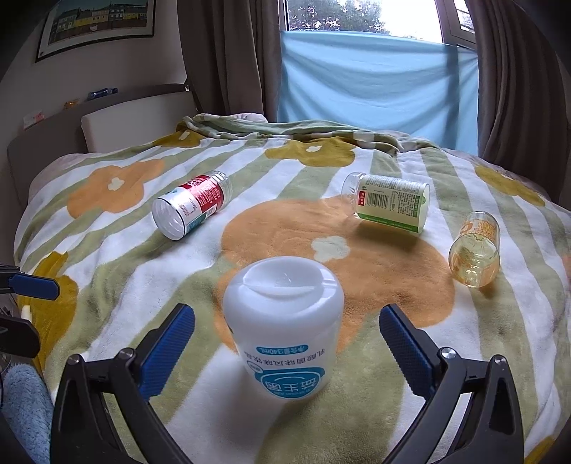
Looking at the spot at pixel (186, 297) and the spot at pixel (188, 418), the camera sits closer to the spot at pixel (188, 418).
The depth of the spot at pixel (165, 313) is 0.173 m.
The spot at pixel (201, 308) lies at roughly 0.181 m from the camera.
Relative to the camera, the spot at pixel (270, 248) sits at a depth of 0.249 m.
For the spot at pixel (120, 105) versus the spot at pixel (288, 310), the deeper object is the spot at pixel (120, 105).
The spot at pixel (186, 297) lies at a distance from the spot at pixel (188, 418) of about 0.114 m.
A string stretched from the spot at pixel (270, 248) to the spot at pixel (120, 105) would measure 1.042 m.
